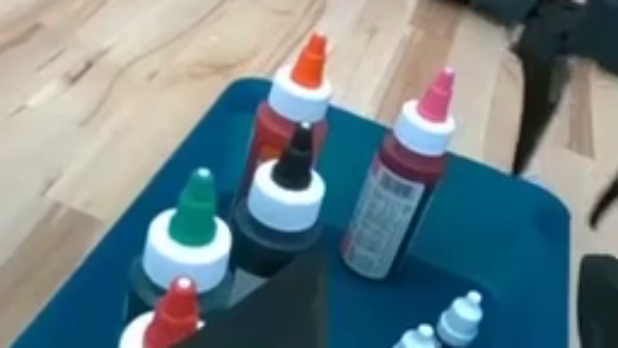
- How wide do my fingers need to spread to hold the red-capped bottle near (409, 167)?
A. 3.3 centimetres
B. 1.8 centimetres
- A.
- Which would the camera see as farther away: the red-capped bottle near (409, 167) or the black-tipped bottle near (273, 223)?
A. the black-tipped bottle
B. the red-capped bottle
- B.
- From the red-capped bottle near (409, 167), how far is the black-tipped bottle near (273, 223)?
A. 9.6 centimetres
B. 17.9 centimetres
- A.
